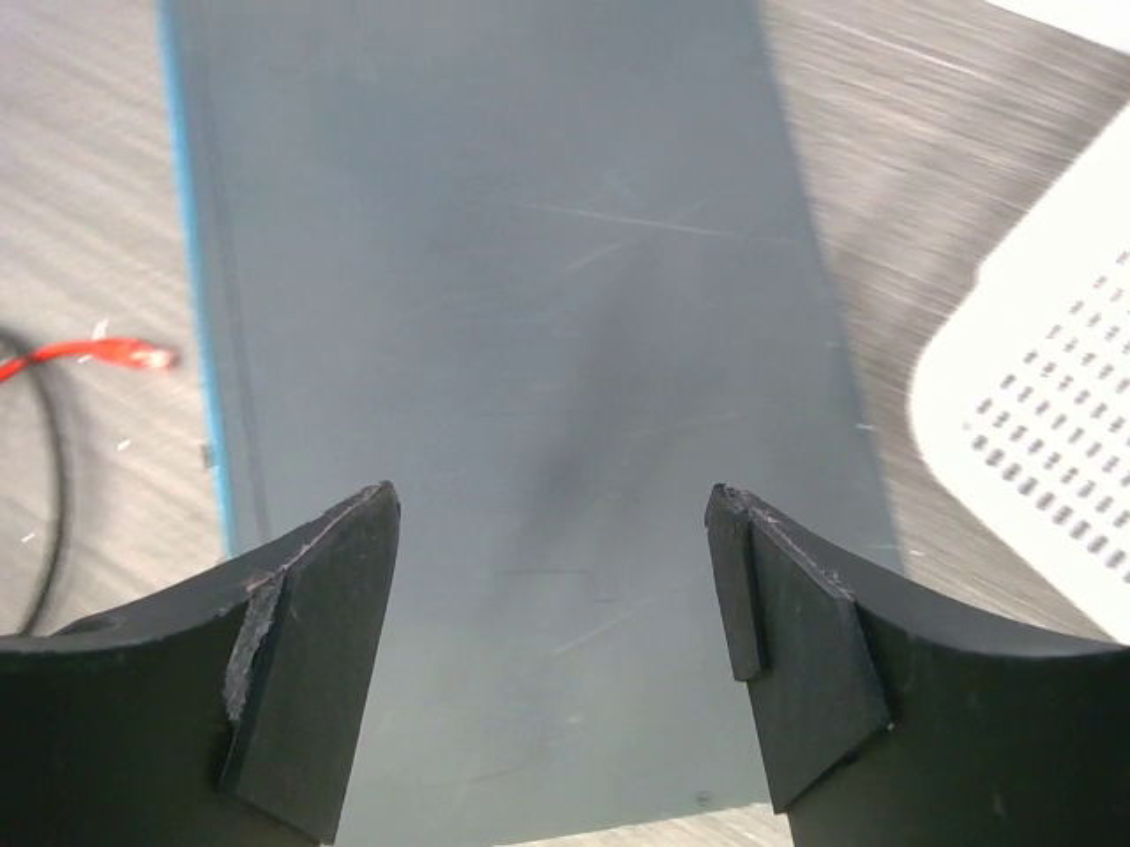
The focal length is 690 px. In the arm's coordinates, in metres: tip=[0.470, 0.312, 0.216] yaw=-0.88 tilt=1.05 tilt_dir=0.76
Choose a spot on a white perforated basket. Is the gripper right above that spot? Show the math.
White perforated basket: at (1021, 380)
Going straight down, the gripper lands at: (600, 525)
Error right in the image ~ 0.194 m
Error up in the image ~ 0.069 m
Image right, in the arm's axes = (cos(yaw), sin(yaw)) = (cos(-0.88), sin(-0.88)) = (0.637, -0.771)
Image up, in the arm's axes = (-sin(yaw), cos(yaw)) = (0.771, 0.637)
Move = error right * image right + error up * image up = 0.194 * (0.637, -0.771) + 0.069 * (0.771, 0.637) = (0.177, -0.106) m
Target = tip + move = (0.470, 0.312) + (0.177, -0.106) = (0.647, 0.206) m
Distance to move = sqrt(0.177**2 + (-0.106)**2) = 0.206 m
Lined up (within 0.02 m)? 0.206 >= 0.02, so no
